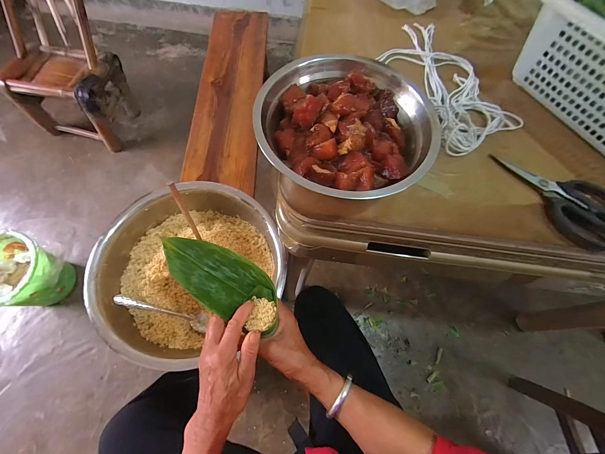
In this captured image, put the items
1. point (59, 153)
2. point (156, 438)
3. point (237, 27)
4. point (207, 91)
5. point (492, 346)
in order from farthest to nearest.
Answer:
1. point (59, 153)
2. point (492, 346)
3. point (237, 27)
4. point (207, 91)
5. point (156, 438)

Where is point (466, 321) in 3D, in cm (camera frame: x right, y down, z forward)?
(63.9, 36.7, 103.2)

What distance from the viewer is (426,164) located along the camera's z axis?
28.5 centimetres

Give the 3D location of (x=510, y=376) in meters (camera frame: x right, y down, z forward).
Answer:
(0.768, 0.551, 0.974)

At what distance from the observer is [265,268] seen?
54.2 cm

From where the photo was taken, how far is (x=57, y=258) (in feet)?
2.935

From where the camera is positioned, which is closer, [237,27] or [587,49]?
[587,49]

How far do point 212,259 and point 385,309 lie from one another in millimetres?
856

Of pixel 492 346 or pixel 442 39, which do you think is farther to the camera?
pixel 492 346

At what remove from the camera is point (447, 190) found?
0.351 m

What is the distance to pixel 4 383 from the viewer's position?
0.887m

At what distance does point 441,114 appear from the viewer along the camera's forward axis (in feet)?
1.294

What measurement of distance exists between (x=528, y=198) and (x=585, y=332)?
1.138 m

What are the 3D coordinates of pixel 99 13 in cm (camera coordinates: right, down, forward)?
(-124.5, -130.4, 161.5)

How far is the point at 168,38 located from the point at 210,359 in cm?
196.9

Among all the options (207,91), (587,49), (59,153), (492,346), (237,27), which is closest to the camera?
(587,49)

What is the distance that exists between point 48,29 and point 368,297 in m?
1.712

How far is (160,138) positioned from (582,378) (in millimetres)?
2039

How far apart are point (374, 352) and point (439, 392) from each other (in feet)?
0.824

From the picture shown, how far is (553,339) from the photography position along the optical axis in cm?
102.8

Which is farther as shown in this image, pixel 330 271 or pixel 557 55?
pixel 330 271

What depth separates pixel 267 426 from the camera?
0.872 meters

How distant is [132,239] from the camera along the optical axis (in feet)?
1.731
